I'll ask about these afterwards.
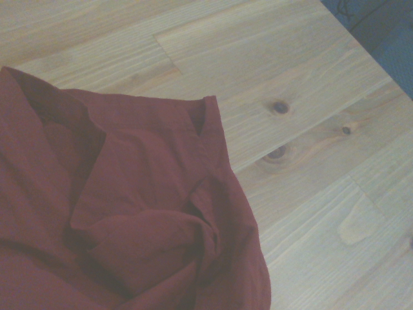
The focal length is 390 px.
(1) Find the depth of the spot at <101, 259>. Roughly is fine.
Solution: 9 inches
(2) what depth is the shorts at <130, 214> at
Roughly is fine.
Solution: 10 inches
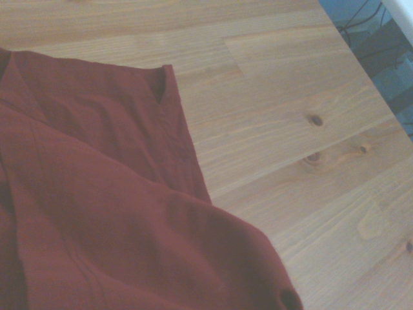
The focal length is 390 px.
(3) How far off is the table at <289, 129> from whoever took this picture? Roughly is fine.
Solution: 15 inches
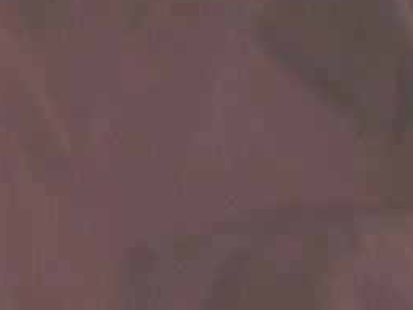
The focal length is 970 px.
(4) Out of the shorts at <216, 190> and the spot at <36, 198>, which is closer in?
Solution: The spot at <36, 198>
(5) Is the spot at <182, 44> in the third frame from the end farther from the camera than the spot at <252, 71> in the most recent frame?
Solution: Yes
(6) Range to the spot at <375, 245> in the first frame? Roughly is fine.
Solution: 12 inches
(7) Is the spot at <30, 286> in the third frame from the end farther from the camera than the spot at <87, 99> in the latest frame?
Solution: Yes
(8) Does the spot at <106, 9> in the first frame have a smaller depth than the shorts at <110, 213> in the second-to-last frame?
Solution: No
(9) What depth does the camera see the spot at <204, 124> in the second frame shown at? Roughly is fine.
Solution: 13 inches
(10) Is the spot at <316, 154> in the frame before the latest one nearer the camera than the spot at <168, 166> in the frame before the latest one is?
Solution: No
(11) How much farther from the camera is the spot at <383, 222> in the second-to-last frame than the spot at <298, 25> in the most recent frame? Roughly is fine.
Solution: 7 inches
